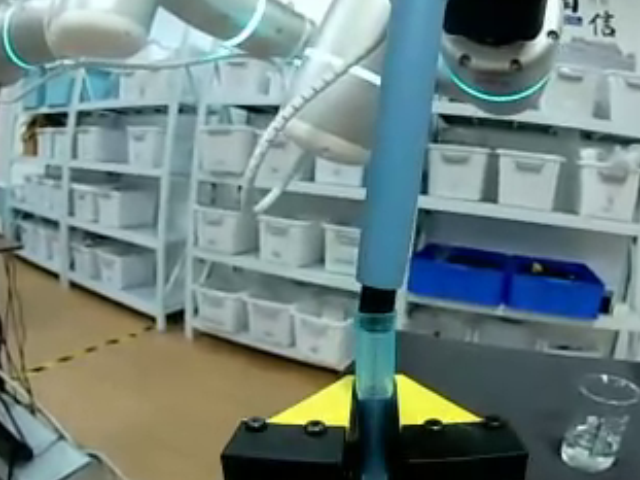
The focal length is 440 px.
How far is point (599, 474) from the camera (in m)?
0.322
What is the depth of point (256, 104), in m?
2.136
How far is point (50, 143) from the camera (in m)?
2.793
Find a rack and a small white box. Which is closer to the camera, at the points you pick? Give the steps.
Rack: pixel (159, 297), depth ~ 234.2 cm
Small white box: pixel (529, 174), depth ~ 174.3 cm
Compare the depths: 174.3 < 234.2
Closer: small white box
